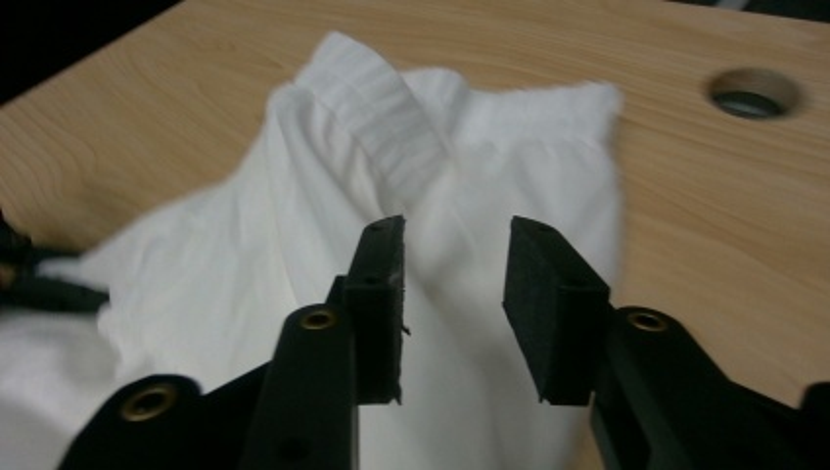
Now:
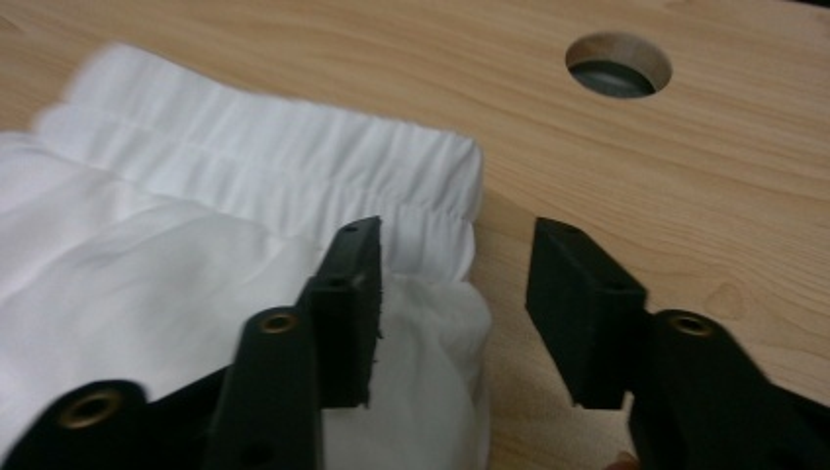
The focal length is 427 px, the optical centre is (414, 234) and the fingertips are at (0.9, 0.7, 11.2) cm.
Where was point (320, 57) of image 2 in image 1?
[496, 85]
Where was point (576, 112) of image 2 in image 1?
[714, 130]
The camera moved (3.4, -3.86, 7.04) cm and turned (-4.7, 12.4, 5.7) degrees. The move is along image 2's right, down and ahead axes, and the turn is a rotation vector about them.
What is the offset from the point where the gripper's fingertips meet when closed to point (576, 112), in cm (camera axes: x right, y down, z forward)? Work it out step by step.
In image 1: (714, 130)
Lens distortion: small
Without the rotation = (714, 130) rotated by (4.7, -12.4, -5.7) degrees = (586, 83)
Disparity in y = 83 - 112 = -29 px
Pixels from centre = 83 - 234 = -151 px
Depth = (focal length × move down - pixels from centre × move ahead) / disparity = (427 × (-3.86) - (-151) × 7.04) / (-29) = (-1648.22 - (-1063.04)) / (-29) = -585.18 / (-29) = 20.2 cm
Right of the camera = (x - centre x) × depth / focal length = (576 - 414) × 20.2 / 427 = 7.7 cm
Down from the camera = (y - centre y) × depth / focal length = (112 - 234) × 20.2 / 427 = -5.8 cm
Offset = (right, down, depth) - fingertips = (7.7, -5.8, 20.2) - (0.9, 0.7, 11.2) = (6.8, -6.5, 9.0) cm
If I closed now, would that point be between the fingertips? no
